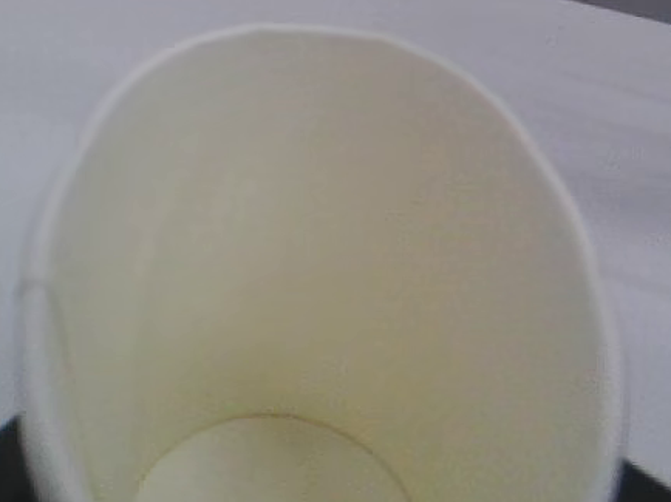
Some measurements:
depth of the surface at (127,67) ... 385 millimetres
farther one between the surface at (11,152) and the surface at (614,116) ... the surface at (614,116)
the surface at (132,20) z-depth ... 432 millimetres
